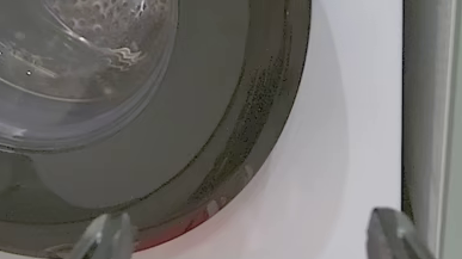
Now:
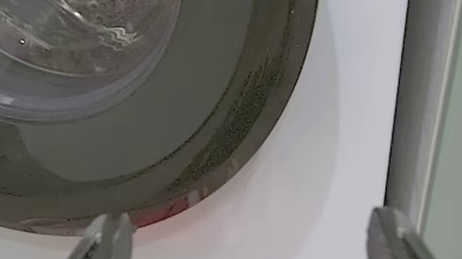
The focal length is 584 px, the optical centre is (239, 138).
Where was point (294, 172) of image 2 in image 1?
[308, 174]
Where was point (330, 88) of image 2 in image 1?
[334, 87]
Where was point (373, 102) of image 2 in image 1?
[379, 96]
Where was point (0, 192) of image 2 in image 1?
[23, 222]
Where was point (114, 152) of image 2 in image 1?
[128, 171]
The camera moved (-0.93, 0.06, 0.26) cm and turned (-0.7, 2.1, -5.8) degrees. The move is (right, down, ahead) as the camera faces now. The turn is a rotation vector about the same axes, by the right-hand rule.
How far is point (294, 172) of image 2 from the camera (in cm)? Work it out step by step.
Same point in image 1: (308, 174)
Lens distortion: small
Corrected for the turn = (308, 174) rotated by (0.7, -2.1, 5.8) degrees = (283, 172)
Shift in x = 283 - 294 = -11 px
Pixels from centre = 283 - 239 = 44 px
Depth = (focal length · move right - pixels from centre · move ahead) / shift = (584 · (-0.93) - 44 · 0.26) / (-11) = (-543.12 - 11.44) / (-11) = -554.56 / (-11) = 50.4 cm
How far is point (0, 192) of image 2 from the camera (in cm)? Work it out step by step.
Same point in image 1: (23, 222)
Lens distortion: small
Corrected for the turn = (23, 222) rotated by (0.7, -2.1, 5.8) degrees = (-8, 192)
Shift in x = -8 - 0 = -8 px, too small to triangulate
Estimated depth ≈ 52.2 cm
